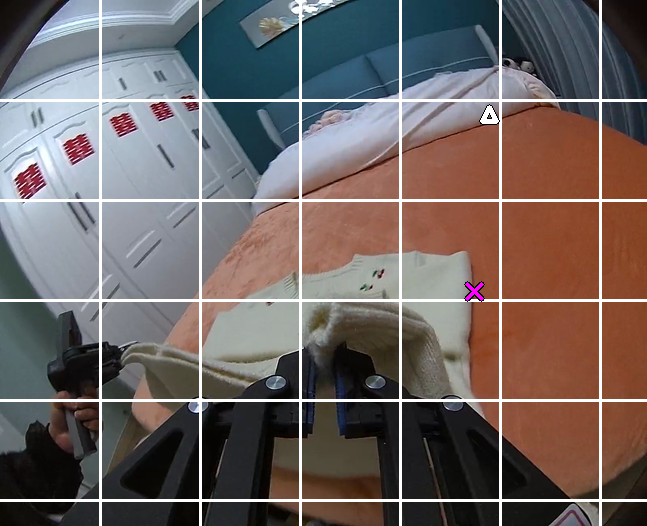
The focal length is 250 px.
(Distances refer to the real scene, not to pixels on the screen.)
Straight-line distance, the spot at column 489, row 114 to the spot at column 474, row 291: 1011 mm.
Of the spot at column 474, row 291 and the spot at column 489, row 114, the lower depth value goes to the spot at column 474, row 291.
